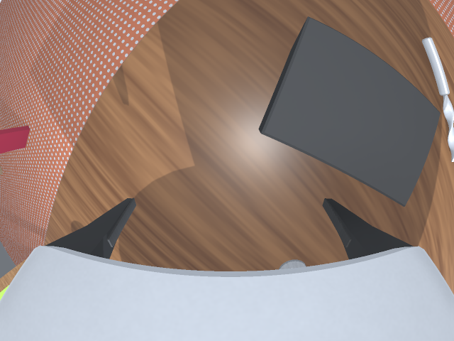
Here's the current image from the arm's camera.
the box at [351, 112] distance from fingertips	6.1 cm
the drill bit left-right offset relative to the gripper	Right: 14.6 cm
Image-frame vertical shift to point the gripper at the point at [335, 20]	Up
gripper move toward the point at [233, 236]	Right: 0.3 cm, down: 3.1 cm and forward: 1.0 cm
